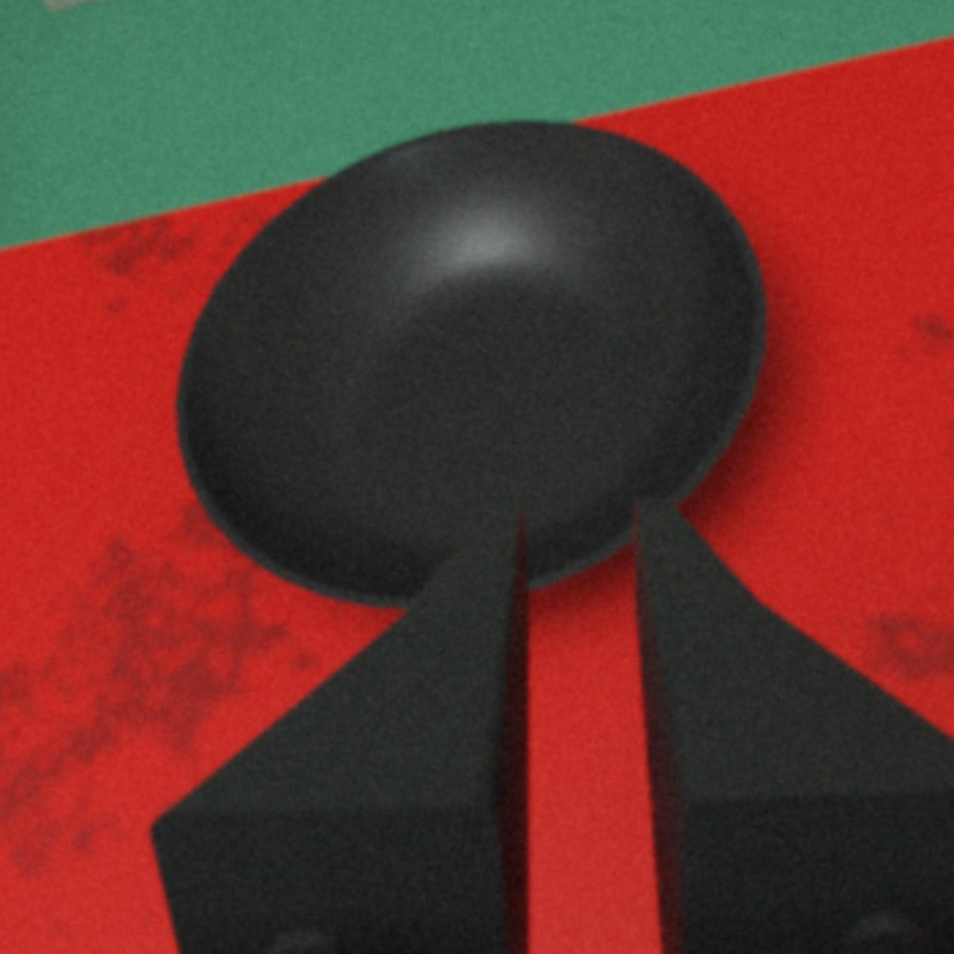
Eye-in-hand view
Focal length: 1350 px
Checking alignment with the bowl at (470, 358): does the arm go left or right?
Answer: The answer is left.
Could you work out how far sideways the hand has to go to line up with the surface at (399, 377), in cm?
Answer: My estimate is 4.7 cm to the left.
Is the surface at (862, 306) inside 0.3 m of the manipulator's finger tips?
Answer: Yes
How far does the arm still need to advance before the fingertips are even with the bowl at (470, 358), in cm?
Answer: 24.0 cm along the approach axis.
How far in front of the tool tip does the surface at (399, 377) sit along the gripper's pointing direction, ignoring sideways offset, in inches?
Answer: About 9.4 in along the axis.
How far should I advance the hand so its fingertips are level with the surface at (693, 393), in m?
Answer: That'd be 0.204 m.
